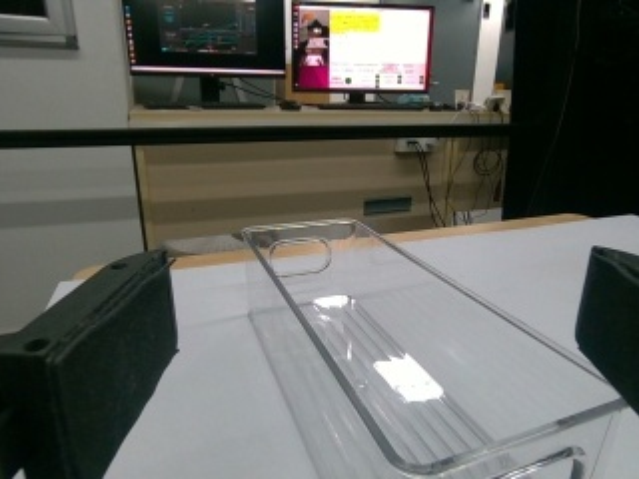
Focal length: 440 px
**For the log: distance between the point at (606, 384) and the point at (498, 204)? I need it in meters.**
Around 1.91 m.

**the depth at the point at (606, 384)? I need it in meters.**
Maybe 0.16 m.

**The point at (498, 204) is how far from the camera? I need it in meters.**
Looks like 1.92 m.

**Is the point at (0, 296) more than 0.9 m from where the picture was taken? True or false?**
true

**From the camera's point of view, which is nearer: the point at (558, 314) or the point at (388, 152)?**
The point at (558, 314), it seems.

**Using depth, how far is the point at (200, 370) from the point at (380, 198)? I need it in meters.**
Estimated: 1.47 m.

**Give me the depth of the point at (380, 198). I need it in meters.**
Around 1.71 m.

